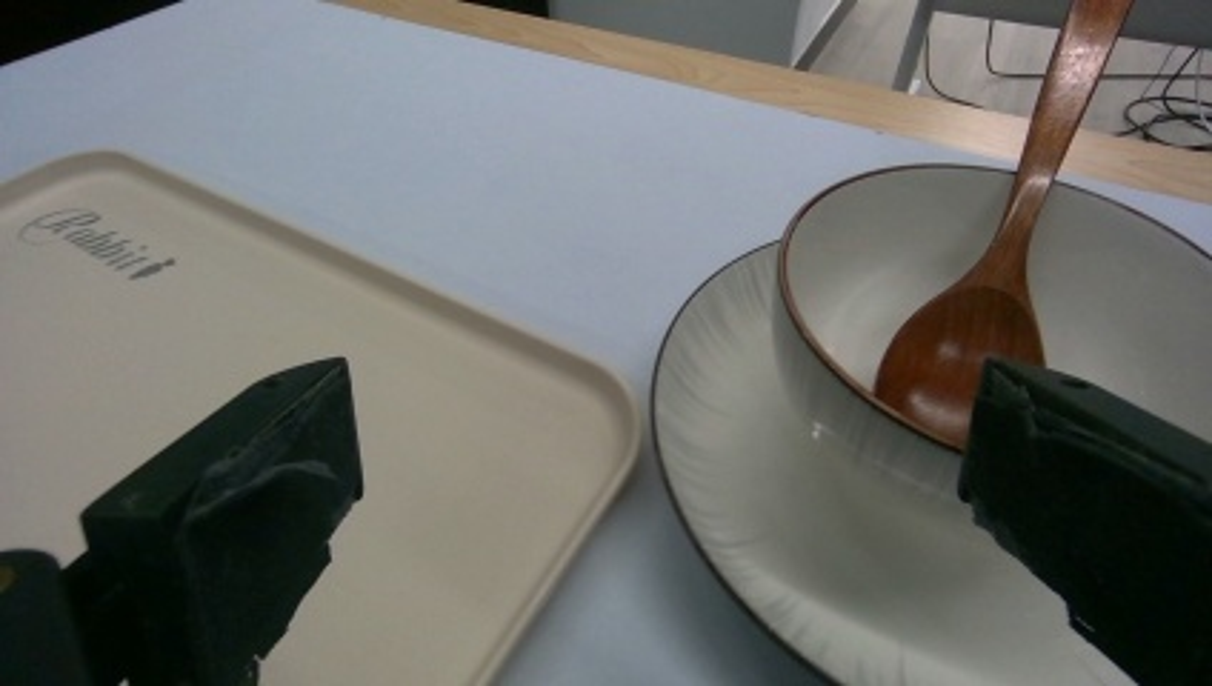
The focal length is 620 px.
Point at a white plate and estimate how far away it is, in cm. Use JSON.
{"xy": [847, 550], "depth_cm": 18.4}
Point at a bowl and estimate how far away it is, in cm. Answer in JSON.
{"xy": [890, 235], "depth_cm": 20.9}
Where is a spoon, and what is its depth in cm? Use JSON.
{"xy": [973, 324], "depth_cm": 18.0}
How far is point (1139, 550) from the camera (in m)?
0.064
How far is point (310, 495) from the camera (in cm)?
7.4
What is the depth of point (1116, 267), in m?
0.180
